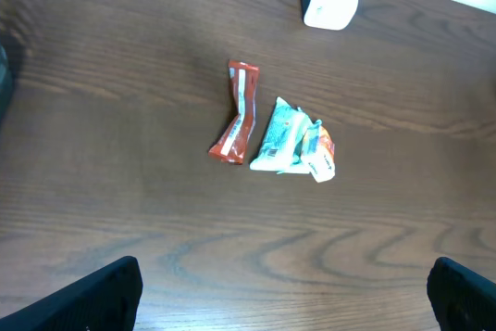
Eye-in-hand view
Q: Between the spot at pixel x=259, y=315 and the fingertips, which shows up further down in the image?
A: The spot at pixel x=259, y=315.
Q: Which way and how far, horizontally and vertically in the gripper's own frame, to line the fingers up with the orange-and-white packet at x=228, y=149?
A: 8.0 centimetres to the left, then 9.2 centimetres down.
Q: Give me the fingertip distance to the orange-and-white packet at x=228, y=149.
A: 34.4 centimetres.
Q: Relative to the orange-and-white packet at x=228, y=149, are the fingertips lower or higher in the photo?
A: Lower.
